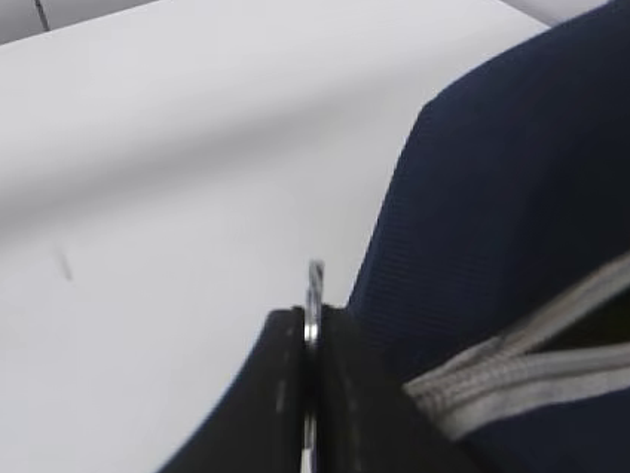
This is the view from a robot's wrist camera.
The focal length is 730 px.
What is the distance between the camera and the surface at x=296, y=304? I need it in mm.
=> 411
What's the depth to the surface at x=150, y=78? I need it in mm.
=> 617
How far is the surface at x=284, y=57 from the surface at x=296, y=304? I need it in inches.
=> 11.4
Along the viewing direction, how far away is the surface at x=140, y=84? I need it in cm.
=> 61.2
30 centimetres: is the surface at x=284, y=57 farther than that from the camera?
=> Yes
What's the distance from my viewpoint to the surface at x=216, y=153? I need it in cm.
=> 52.7
